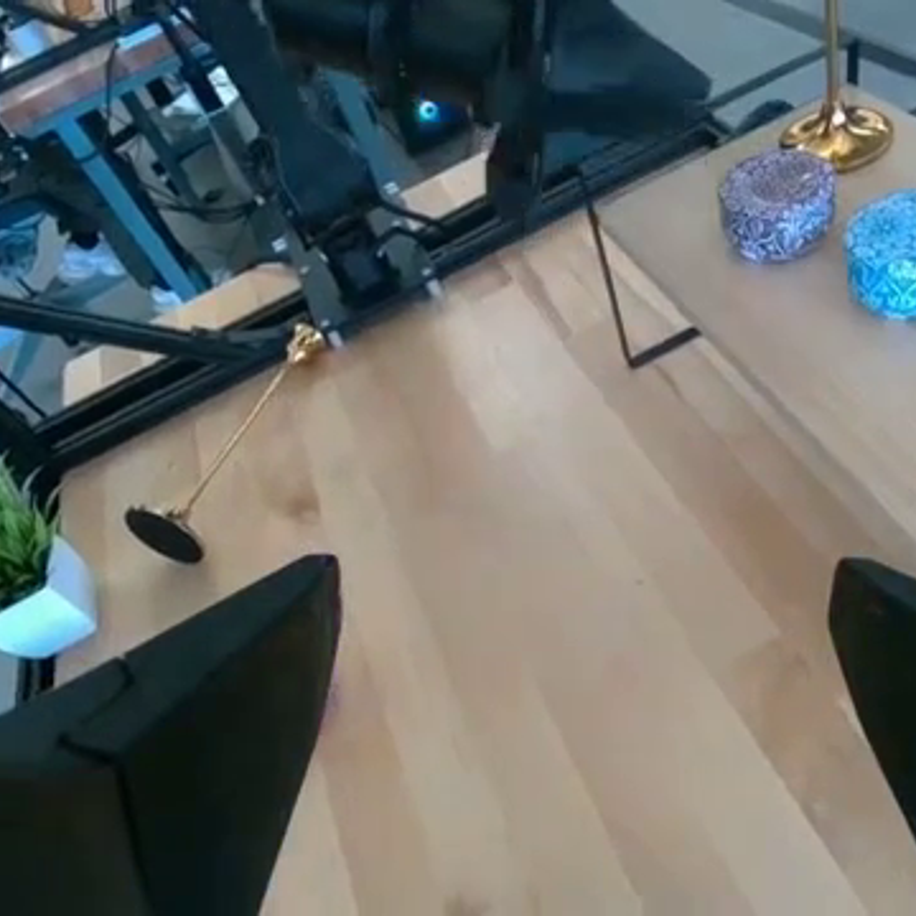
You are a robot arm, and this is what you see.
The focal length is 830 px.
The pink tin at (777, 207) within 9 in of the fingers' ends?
No.
